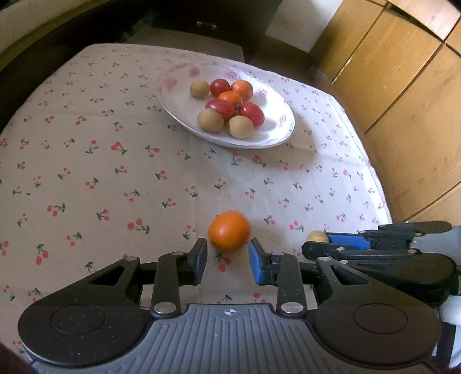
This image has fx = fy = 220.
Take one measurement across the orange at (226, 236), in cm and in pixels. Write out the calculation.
True span ≈ 3.4 cm
Edge pixels: (218, 249), (242, 214)
Span in pixels = √((242 - 218)² + (249 - 214)²) = 42 px
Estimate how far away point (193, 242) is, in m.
0.180
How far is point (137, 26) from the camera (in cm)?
61.5
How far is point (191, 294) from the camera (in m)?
0.157
